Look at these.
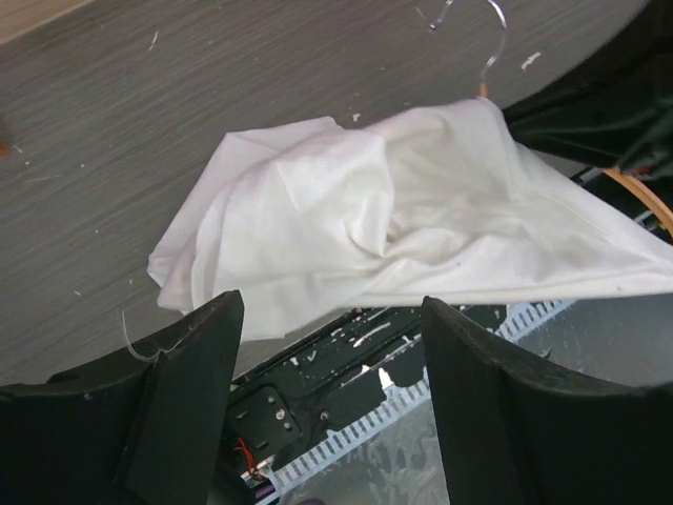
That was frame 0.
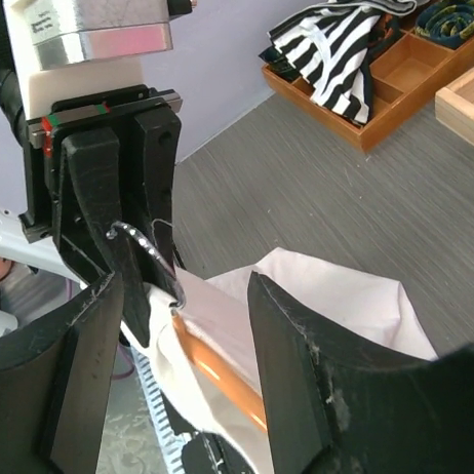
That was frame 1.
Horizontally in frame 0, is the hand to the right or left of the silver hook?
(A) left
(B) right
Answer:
A
